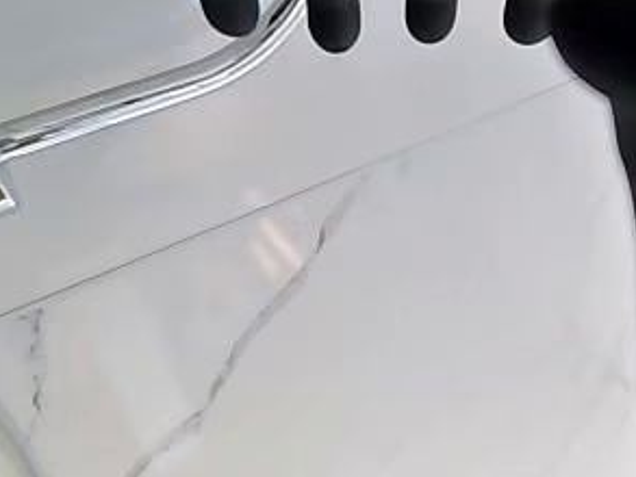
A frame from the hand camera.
Give the depth of the spot at pixel x=302, y=124 relative to the camera. Use meters. Reply in plain English.
Answer: The spot at pixel x=302, y=124 is at a depth of 0.540 m.
Kindly provide the distance between the spot at pixel x=406, y=239 and the spot at pixel x=302, y=124. Use meters. Reply in plain English.
Answer: Taking depth into account, the spot at pixel x=406, y=239 and the spot at pixel x=302, y=124 are 0.153 m apart.
Compare the depth of the spot at pixel x=469, y=250 and the spot at pixel x=48, y=24. Which is farther? Reply in plain English.
Answer: Looking at the spot at pixel x=469, y=250 and the spot at pixel x=48, y=24, the one further back is the spot at pixel x=469, y=250.
Is the spot at pixel x=406, y=239 nearer than 0.9 m to the camera or not? (yes/no)
Answer: Yes
What's the z-distance of the spot at pixel x=55, y=191 from the camera? Use meters. Reply in plain English.
Answer: From the viewpoint of this photo, the spot at pixel x=55, y=191 is 0.504 m away.
What is the distance between the camera and the spot at pixel x=552, y=269? Use meters. Reply in plain English.
Answer: Relative to the camera, the spot at pixel x=552, y=269 sits at a depth of 0.700 m.
